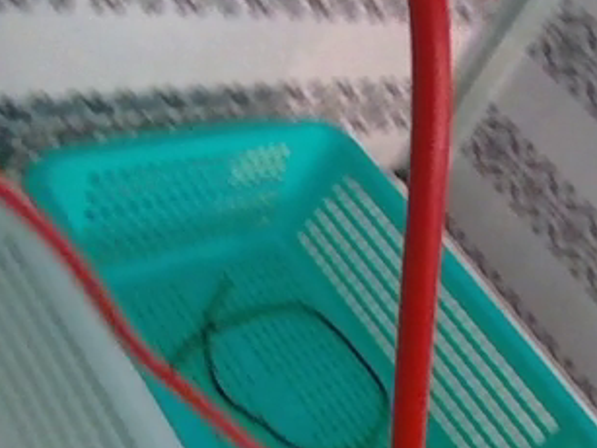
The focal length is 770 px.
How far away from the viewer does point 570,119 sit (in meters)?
0.710

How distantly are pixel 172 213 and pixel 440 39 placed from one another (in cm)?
52.0

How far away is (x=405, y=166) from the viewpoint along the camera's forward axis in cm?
86.1

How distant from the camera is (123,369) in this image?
0.395 meters

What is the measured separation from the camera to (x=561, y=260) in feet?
2.438

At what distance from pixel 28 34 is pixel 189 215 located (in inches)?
6.69

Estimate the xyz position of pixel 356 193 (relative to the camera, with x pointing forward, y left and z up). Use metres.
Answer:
(0.608, -0.047, 0.024)

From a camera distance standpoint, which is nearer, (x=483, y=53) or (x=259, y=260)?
(x=259, y=260)

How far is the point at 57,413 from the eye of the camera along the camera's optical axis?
1.379ft

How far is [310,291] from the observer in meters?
0.626

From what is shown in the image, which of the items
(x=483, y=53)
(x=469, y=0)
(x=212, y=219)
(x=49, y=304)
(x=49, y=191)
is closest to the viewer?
(x=49, y=304)

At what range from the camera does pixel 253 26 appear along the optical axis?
0.574 metres

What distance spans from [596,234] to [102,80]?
463 mm

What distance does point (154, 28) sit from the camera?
0.527 m

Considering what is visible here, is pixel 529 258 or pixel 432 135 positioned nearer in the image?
pixel 432 135

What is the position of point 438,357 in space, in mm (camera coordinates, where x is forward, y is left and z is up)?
(567, -106, -100)

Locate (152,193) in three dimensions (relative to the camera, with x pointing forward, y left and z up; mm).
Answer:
(547, 99, 21)

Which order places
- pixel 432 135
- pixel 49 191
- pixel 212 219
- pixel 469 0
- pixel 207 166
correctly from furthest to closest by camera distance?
pixel 469 0
pixel 212 219
pixel 207 166
pixel 49 191
pixel 432 135

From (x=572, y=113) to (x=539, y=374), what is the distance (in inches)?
11.86

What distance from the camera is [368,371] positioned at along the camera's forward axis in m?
0.591

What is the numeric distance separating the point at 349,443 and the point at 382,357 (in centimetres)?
8.3

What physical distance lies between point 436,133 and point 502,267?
0.764 meters

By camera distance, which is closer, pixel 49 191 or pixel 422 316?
pixel 422 316
